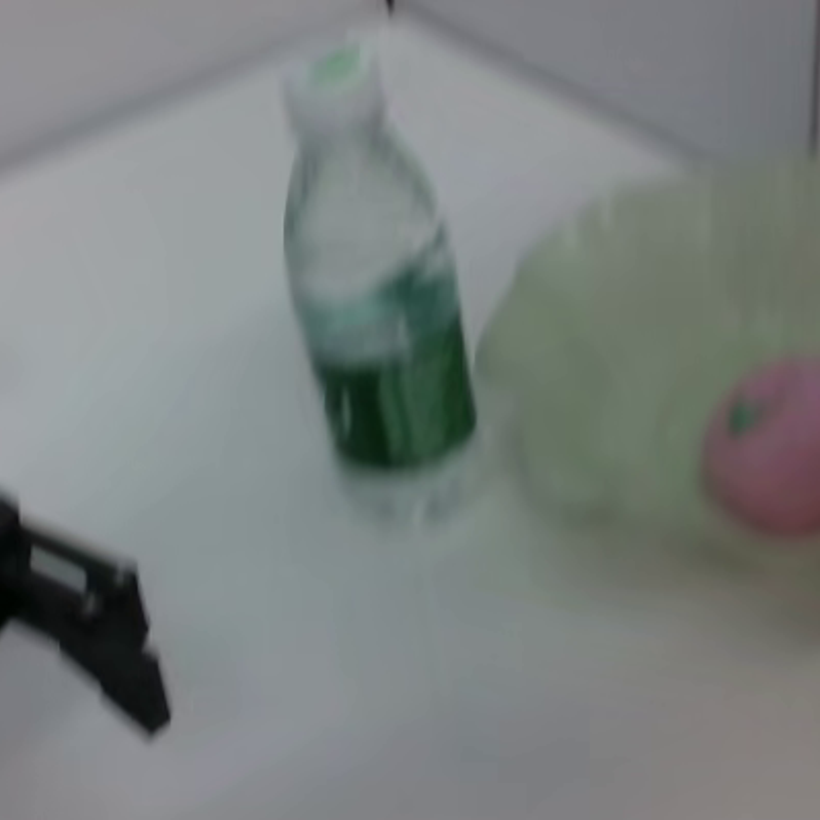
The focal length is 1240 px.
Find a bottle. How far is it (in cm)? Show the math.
Pixel: (377, 321)
Opposite edges: (310, 60), (426, 465)
Size in the image = √((426 − 310)² + (465 − 60)²) = 421 px
Real size ≈ 15.4 cm
Depth = focal length × real size / size in the image = 1240 × 15.4 / 421 = 45.4 cm
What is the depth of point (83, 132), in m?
0.846
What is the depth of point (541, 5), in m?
0.721
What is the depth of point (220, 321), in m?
0.637
